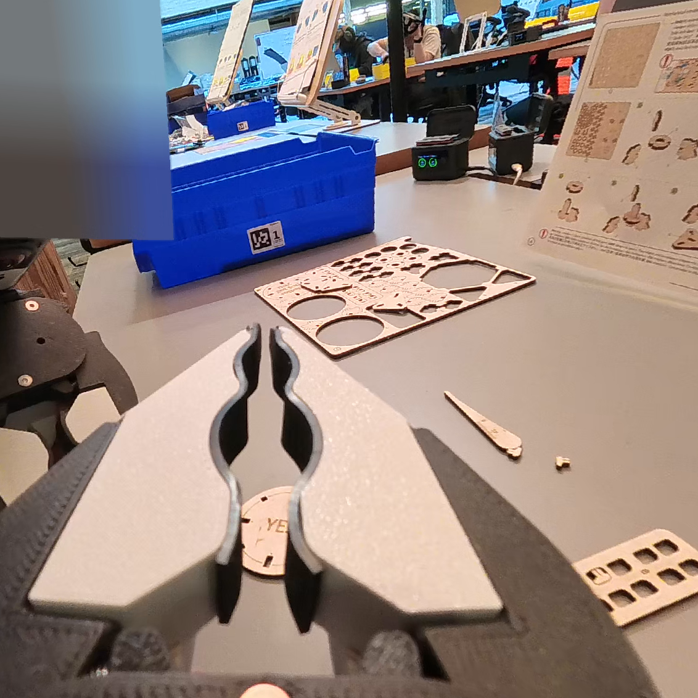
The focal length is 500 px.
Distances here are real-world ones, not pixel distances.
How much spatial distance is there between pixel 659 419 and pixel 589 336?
9.0 centimetres

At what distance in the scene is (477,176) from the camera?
772 millimetres

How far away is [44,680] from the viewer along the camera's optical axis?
0.162 ft

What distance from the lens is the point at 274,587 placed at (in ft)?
0.666

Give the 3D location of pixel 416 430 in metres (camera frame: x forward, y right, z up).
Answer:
(0.097, 0.012, -0.016)

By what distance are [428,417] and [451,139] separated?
59.7 centimetres

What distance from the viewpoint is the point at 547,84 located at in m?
2.961

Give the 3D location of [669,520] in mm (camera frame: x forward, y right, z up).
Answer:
(220, 125, -69)

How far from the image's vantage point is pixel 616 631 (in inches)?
2.61

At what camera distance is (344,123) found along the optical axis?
1410 mm

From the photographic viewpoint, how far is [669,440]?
0.260m

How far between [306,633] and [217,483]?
135 mm

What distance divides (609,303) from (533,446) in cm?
16.9

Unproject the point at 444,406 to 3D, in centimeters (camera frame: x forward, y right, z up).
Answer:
(30.1, 5.2, -3.4)

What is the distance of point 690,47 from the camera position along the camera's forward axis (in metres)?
0.365

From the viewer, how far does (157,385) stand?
1.197ft
